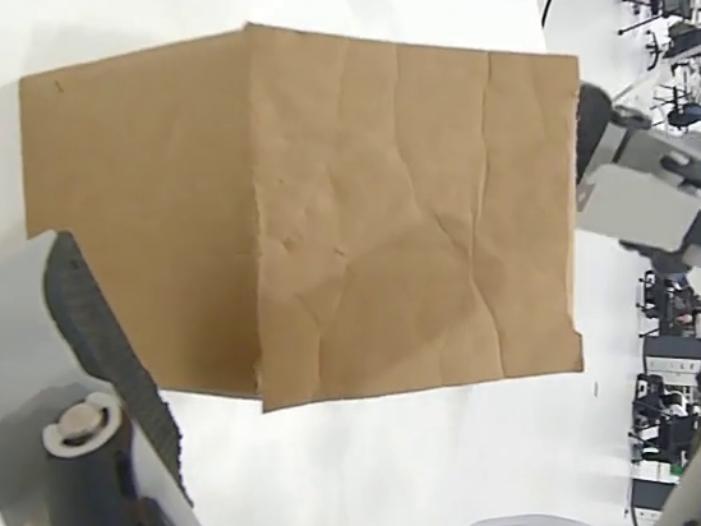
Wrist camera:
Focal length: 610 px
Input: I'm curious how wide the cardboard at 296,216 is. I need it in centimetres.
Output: About 7.8 centimetres.
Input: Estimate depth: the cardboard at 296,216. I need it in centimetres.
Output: About 12.9 centimetres.
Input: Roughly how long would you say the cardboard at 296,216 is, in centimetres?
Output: About 14.1 centimetres.
